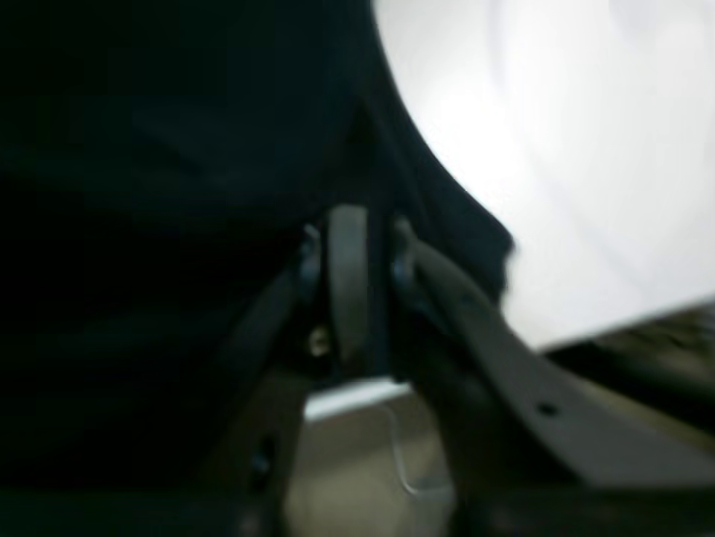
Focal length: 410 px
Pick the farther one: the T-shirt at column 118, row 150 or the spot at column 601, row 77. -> The spot at column 601, row 77 is deeper.
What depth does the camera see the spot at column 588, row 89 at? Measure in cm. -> The spot at column 588, row 89 sits about 17 cm away.
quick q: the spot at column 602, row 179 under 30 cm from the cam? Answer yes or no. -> yes
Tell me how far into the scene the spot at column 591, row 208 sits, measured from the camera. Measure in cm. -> Approximately 17 cm.
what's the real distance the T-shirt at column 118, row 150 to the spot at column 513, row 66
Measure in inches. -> I'd say 6 in.
